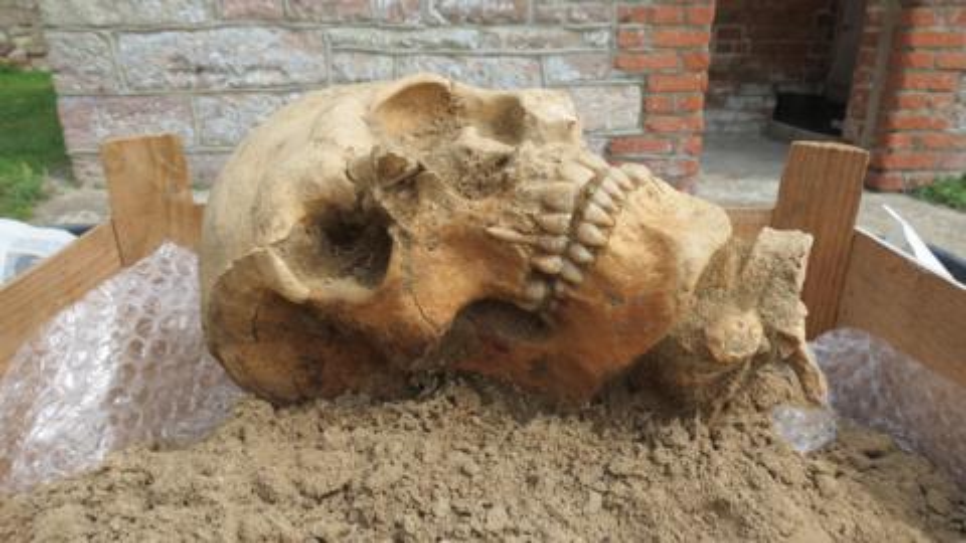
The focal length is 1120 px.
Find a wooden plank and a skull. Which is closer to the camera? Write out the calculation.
Wooden plank: at (822, 218), depth ≈ 56.9 cm
Skull: at (439, 244), depth ≈ 42.8 cm
Depths: 42.8 < 56.9
Closer to the camera: skull
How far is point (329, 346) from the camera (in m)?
0.466
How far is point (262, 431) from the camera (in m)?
0.455
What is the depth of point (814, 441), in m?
0.494
